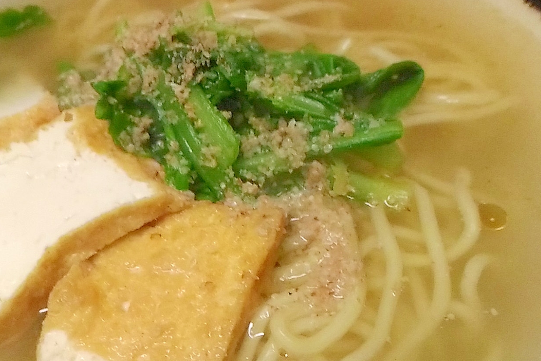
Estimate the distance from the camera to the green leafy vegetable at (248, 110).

Roughly 0.197 m.

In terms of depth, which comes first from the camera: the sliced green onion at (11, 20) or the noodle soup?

The noodle soup.

